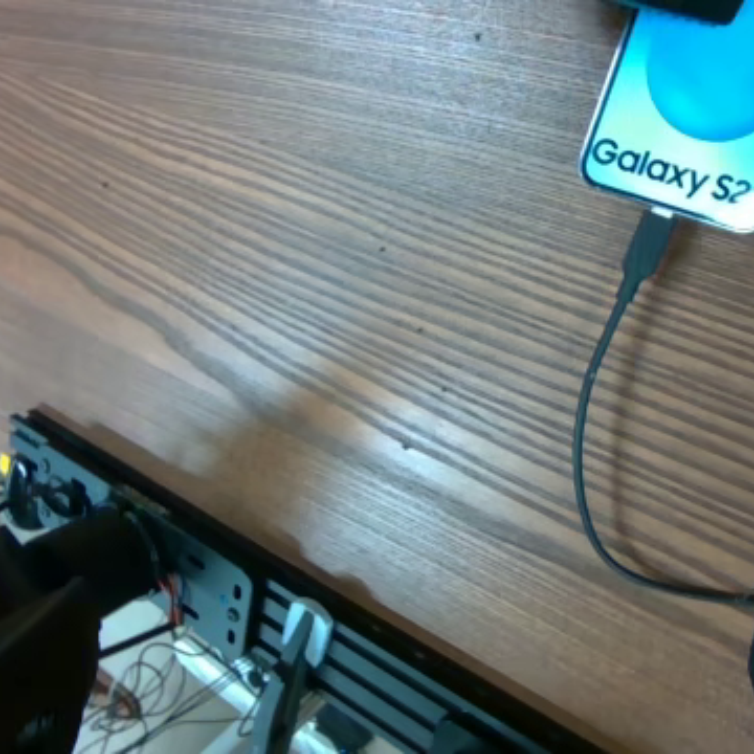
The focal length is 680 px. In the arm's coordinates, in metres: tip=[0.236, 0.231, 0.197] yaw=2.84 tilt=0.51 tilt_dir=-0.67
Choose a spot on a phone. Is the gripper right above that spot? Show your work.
Phone: at (715, 93)
Spot straight below the gripper: (667, 350)
Offset right in the image ≈ 0.009 m
Offset up in the image ≈ 0.095 m
Image right, in the arm's axes = (cos(yaw), sin(yaw)) = (cos(2.84), sin(2.84)) = (-0.955, 0.297)
Image up, in the arm's axes = (-sin(yaw), cos(yaw)) = (-0.297, -0.955)
Move = offset right × image right + offset up × image up = 0.009 × (-0.955, 0.297) + 0.095 × (-0.297, -0.955) = (-0.037, -0.088) m
New position = tip + move = (0.236, 0.231) + (-0.037, -0.088) = (0.199, 0.143) m
Distance to move = √((-0.037)² + (-0.088)²) = 0.095 m
Lined up (within 0.02 m)? 0.095 ≥ 0.02, so no
